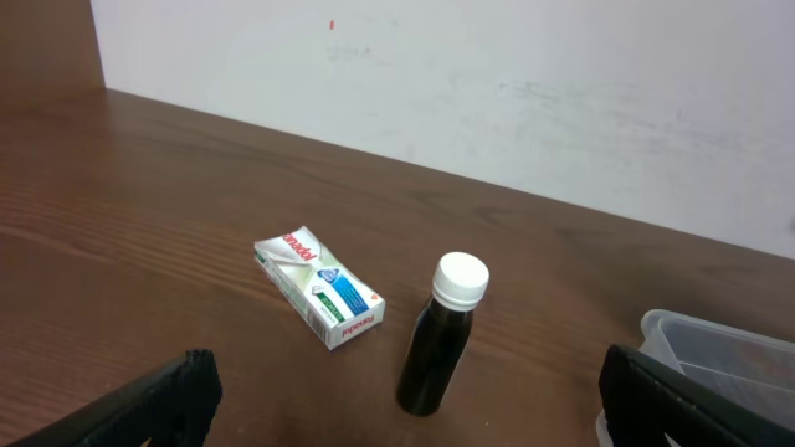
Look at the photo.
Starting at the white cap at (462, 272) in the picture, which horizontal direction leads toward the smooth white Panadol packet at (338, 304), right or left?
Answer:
Left.
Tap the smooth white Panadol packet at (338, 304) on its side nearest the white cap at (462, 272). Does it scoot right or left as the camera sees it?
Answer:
Left.
